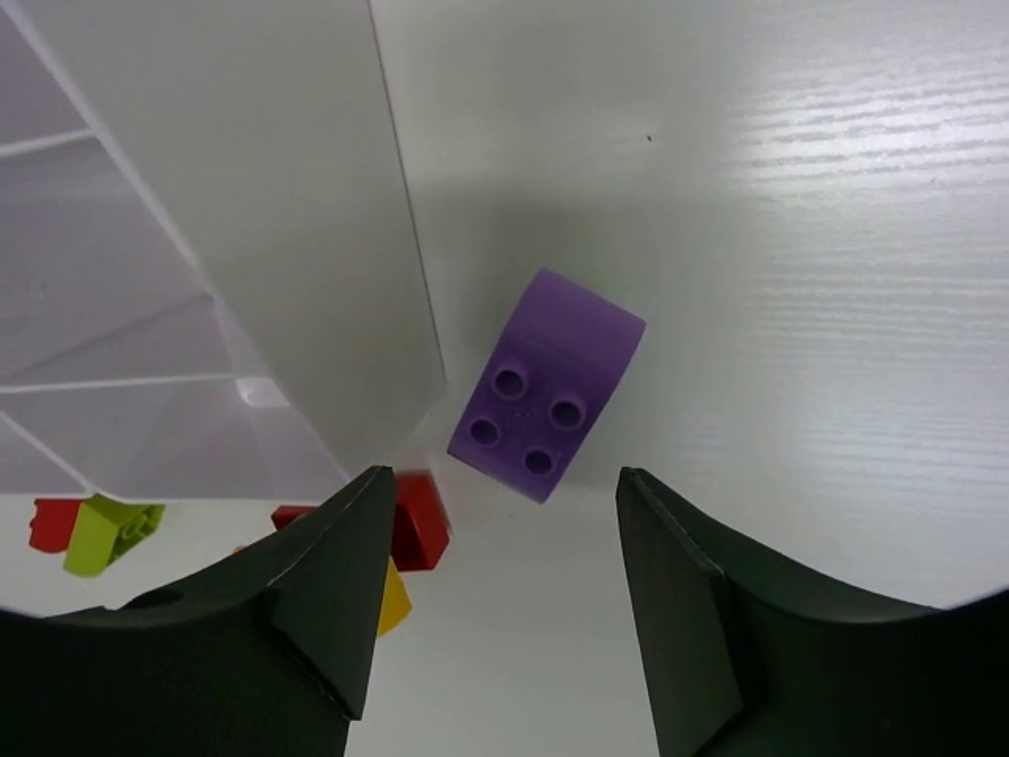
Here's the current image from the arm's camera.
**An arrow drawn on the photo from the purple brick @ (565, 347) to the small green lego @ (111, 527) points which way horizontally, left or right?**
Left.

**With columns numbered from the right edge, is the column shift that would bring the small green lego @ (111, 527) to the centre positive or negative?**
Negative.

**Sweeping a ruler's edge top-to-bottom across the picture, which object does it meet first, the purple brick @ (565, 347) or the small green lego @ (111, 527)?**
The purple brick.

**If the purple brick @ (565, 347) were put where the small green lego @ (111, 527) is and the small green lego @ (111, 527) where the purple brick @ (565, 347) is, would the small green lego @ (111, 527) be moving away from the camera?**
No.

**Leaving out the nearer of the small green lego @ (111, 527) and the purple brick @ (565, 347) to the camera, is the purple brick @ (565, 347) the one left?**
No.

